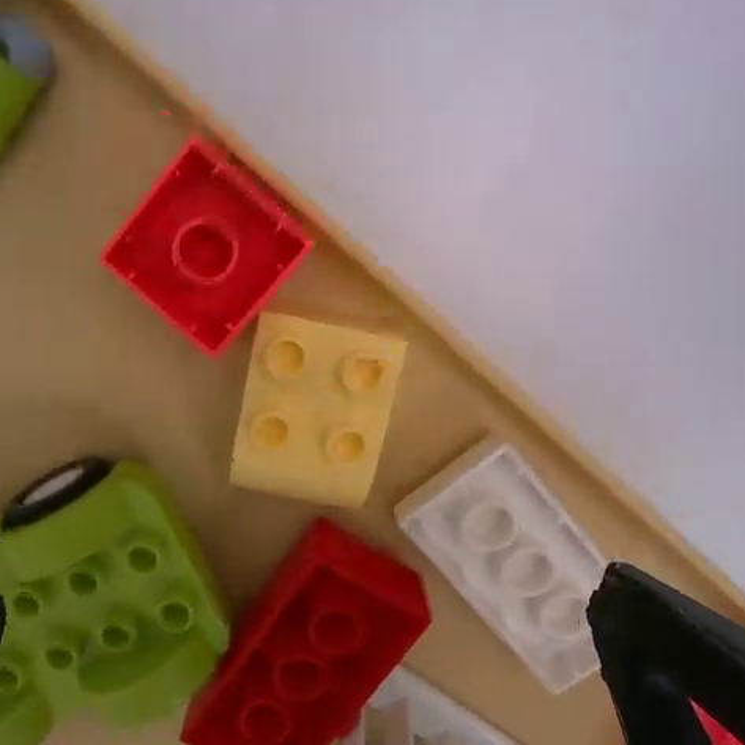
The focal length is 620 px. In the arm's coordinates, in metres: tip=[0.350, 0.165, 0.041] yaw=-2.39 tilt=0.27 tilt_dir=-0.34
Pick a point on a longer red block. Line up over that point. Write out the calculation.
Longer red block: at (317, 640)
Where the gripper would land: (318, 485)
Gap right in the image ~ 0.000 m
Gap up in the image ~ -0.040 m
Image right, in the arm's axes = (cos(yaw), sin(yaw)) = (cos(-2.39), sin(-2.39)) = (-0.731, -0.683)
Image up, in the arm's axes = (-sin(yaw), cos(yaw)) = (0.683, -0.731)
Move = gap right * image right + gap up * image up = 0.000 * (-0.731, -0.683) + (-0.040) * (0.683, -0.731) = (-0.027, 0.029) m
Goal = tip + move = (0.350, 0.165) + (-0.027, 0.029) = (0.323, 0.194) m
Length of the move = sqrt((-0.027)**2 + 0.029**2) = 0.040 m
Lined up to begin with (within 0.02 m)? 0.040 >= 0.02, so no
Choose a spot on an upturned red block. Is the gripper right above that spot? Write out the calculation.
Upturned red block: at (208, 248)
Where the gripper would land: (318, 485)
Gap right in the image ~ -0.022 m
Gap up in the image ~ 0.052 m
Image right, in the arm's axes = (cos(yaw), sin(yaw)) = (cos(-2.39), sin(-2.39)) = (-0.731, -0.683)
Image up, in the arm's axes = (-sin(yaw), cos(yaw)) = (0.683, -0.731)
Move = gap right * image right + gap up * image up = -0.022 * (-0.731, -0.683) + 0.052 * (0.683, -0.731) = (0.052, -0.023) m
Goal = tip + move = (0.350, 0.165) + (0.052, -0.023) = (0.402, 0.142) m
Length of the move = sqrt(0.052**2 + (-0.023)**2) = 0.057 m
Lined up (within 0.02 m)? 0.057 >= 0.02, so no
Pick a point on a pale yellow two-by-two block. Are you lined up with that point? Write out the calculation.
Pale yellow two-by-two block: at (317, 408)
Where the gripper would land: (318, 485)
Gap right in the image ~ 0.000 m
Gap up in the image ~ 0.018 m
Image right, in the arm's axes = (cos(yaw), sin(yaw)) = (cos(-2.39), sin(-2.39)) = (-0.731, -0.683)
Image up, in the arm's axes = (-sin(yaw), cos(yaw)) = (0.683, -0.731)
Move = gap right * image right + gap up * image up = 0.000 * (-0.731, -0.683) + 0.018 * (0.683, -0.731) = (0.012, -0.013) m
Goal = tip + move = (0.350, 0.165) + (0.012, -0.013) = (0.362, 0.152) m
Length of the move = sqrt(0.012**2 + (-0.013)**2) = 0.018 m
Lined up (within 0.02 m)? 0.018 < 0.02, so yes
